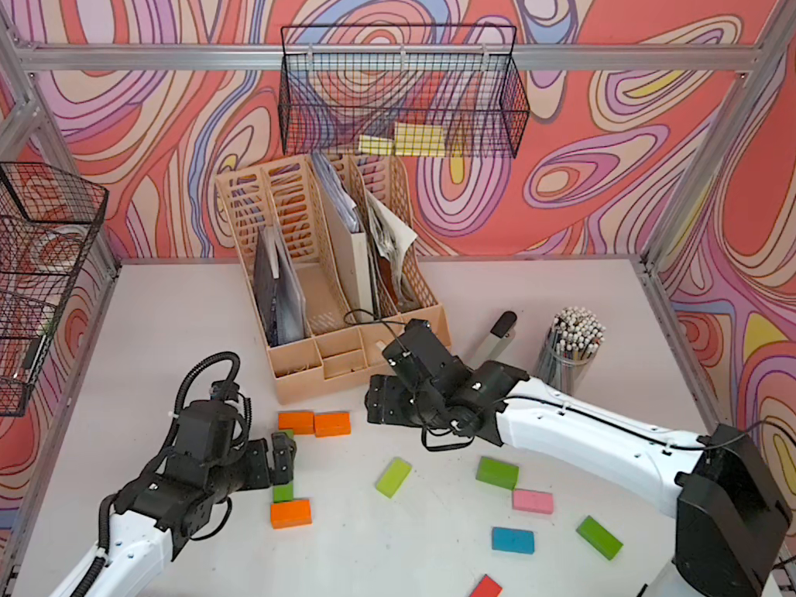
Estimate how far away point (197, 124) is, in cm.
103.0
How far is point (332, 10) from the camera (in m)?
0.889
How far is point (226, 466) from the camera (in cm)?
69.8
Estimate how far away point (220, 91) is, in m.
0.984
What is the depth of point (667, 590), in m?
0.560
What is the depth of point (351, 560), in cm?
84.5
